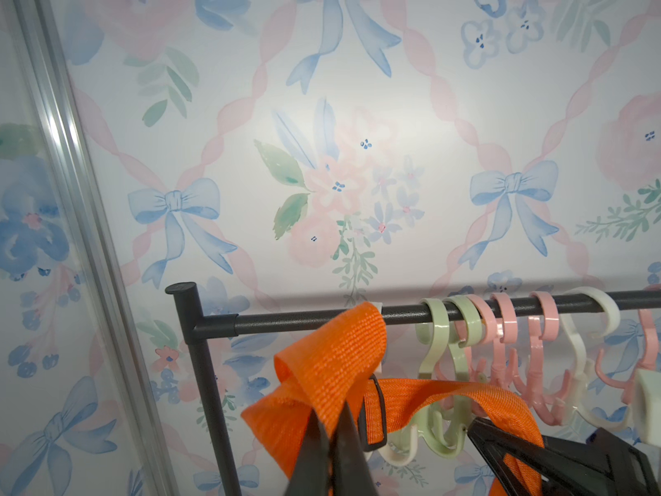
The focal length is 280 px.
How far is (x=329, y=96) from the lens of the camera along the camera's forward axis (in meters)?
0.414

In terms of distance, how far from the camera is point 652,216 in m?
0.467

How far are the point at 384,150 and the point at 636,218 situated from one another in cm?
44.6

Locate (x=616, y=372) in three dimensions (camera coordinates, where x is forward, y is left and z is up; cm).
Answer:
(54.5, -56.9, -23.2)

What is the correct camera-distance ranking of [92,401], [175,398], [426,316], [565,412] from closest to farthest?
[426,316] → [565,412] → [92,401] → [175,398]

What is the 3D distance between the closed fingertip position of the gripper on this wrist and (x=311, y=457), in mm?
28

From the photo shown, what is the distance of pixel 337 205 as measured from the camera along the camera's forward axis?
454 millimetres

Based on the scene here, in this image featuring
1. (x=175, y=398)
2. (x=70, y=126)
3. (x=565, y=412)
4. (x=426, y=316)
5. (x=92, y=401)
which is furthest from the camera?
(x=175, y=398)

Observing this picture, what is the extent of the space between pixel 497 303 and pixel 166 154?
462 mm

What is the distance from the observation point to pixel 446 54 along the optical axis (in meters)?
0.409

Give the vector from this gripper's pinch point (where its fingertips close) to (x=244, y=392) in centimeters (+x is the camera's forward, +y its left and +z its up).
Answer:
(43.6, 16.6, -20.9)

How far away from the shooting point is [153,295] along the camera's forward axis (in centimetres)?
47.3

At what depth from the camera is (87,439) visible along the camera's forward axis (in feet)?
1.394

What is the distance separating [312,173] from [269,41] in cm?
17.6

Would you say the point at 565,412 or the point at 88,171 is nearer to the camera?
the point at 565,412

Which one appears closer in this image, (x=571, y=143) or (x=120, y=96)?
(x=120, y=96)

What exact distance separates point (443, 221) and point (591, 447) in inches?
12.82

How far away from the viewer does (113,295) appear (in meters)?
0.451

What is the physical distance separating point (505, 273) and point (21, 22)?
0.767 meters

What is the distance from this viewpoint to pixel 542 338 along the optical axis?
0.241 m

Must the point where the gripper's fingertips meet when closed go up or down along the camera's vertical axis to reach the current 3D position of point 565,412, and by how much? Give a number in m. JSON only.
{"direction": "down", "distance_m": 0.097}

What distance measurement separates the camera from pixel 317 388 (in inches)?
3.07

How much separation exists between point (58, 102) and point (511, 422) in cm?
60.8

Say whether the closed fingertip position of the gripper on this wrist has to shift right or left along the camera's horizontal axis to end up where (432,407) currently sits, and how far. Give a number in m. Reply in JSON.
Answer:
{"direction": "right", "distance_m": 0.094}

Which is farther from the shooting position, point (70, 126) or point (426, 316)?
point (70, 126)

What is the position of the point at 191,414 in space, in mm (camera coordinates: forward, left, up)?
(537, 272, -304)

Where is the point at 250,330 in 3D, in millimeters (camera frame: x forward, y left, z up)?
(241, 70, -68)
